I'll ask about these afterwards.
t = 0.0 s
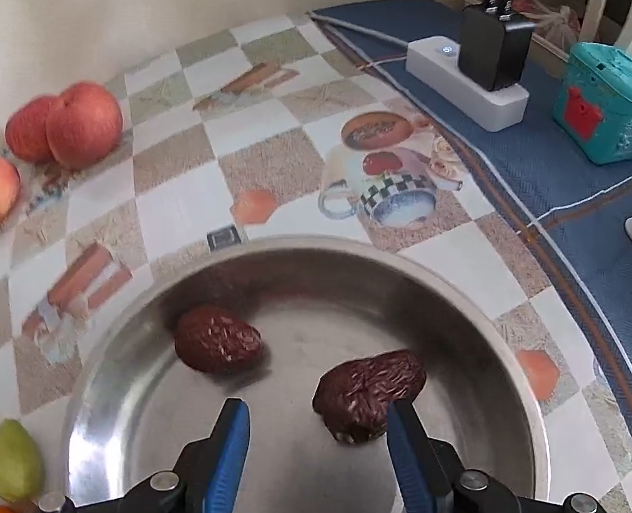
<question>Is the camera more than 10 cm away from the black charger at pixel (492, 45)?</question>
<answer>yes</answer>
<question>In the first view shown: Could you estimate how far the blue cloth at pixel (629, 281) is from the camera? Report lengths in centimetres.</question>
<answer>20.0</answer>
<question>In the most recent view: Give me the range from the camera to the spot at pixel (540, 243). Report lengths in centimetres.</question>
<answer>21.3</answer>
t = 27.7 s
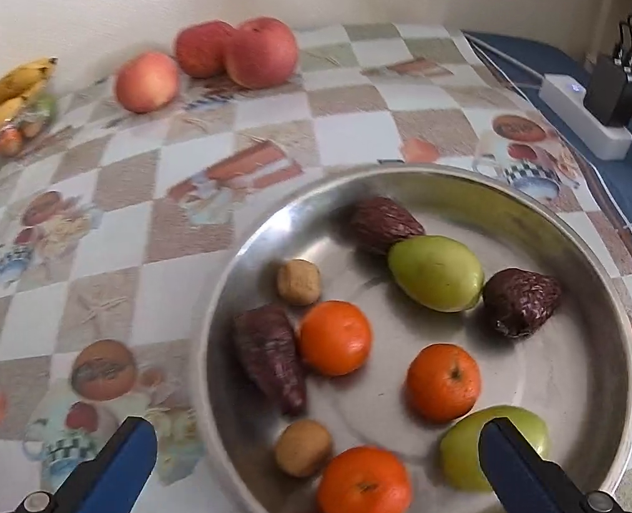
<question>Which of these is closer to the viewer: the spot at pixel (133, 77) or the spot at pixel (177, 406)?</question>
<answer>spot at pixel (177, 406)</answer>
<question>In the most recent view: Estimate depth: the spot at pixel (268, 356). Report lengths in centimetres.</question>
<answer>17.4</answer>
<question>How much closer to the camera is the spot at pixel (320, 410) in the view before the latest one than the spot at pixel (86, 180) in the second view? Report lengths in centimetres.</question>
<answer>15.3</answer>
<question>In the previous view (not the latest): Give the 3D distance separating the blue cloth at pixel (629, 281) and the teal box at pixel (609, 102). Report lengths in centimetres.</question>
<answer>13.9</answer>
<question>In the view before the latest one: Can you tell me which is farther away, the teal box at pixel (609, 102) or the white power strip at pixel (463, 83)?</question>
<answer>white power strip</answer>
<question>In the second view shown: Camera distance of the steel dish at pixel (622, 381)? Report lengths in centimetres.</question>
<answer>14.6</answer>
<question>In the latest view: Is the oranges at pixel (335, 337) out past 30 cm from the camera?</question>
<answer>no</answer>
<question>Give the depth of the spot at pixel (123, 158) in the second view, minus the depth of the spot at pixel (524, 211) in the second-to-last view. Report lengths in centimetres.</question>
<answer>9.5</answer>
